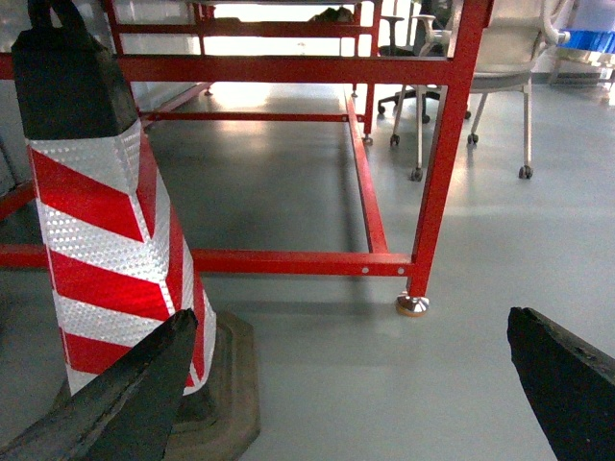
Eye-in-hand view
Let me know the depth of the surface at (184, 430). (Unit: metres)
0.646 metres

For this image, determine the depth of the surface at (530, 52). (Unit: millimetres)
1549 millimetres

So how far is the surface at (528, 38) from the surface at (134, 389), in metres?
1.885 metres

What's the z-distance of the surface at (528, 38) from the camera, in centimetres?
152.0 centimetres

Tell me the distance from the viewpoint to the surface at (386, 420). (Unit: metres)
0.700 metres

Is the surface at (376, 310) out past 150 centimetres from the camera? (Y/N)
N

